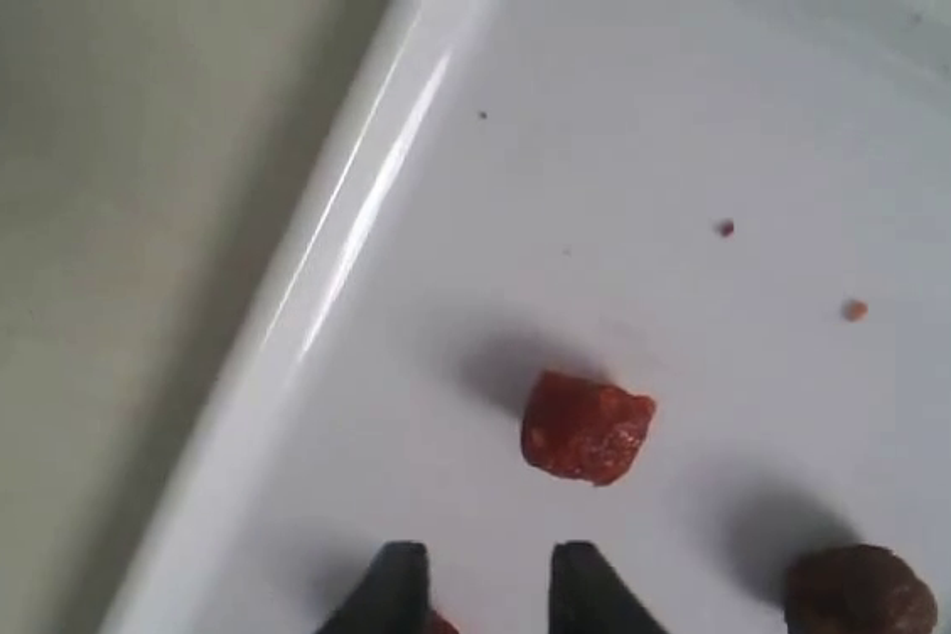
Only counting the approach direction, the glossy white plastic tray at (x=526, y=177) is forward of the fingertip plane by ninety-one millimetres.
The in-plane displacement between the gripper axis and the glossy white plastic tray amounts to ten millimetres to the right and forty-seven millimetres up.
